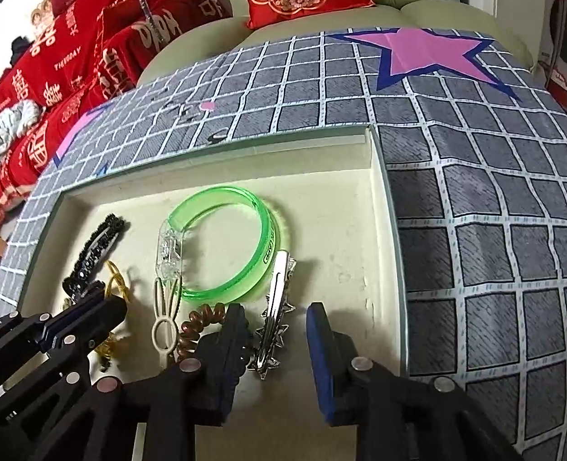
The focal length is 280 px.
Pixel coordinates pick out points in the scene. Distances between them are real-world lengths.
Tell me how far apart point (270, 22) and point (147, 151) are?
742 mm

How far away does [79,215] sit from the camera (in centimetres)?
23.8

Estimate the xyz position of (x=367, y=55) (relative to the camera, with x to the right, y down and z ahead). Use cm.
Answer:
(9.5, -19.6, 25.8)

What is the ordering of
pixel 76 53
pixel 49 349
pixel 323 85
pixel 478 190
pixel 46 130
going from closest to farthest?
1. pixel 49 349
2. pixel 478 190
3. pixel 323 85
4. pixel 46 130
5. pixel 76 53

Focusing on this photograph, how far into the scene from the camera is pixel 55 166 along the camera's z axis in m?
0.36

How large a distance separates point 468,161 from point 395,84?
0.11m

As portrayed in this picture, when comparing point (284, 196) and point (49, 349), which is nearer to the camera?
point (49, 349)

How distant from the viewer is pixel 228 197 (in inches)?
7.04

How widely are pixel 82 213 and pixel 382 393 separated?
1.002 ft

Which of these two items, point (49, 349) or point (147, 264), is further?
point (147, 264)

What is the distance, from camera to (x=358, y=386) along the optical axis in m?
0.07

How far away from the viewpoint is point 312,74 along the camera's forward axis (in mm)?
256

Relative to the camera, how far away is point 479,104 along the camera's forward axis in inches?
7.34

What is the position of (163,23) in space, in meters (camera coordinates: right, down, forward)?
(-0.449, -0.806, 0.779)

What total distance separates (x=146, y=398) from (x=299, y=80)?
0.937 ft

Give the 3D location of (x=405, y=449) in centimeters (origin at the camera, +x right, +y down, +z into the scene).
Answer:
(2.8, 4.8, 4.3)

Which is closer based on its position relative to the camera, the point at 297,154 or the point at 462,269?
the point at 462,269

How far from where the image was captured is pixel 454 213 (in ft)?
0.47

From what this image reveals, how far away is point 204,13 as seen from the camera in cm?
105.6

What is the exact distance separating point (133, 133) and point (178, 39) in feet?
1.98

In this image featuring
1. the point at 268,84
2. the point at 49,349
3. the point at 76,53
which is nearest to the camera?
the point at 49,349

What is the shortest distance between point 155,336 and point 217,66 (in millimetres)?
350

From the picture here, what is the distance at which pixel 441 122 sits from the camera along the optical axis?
0.18 metres
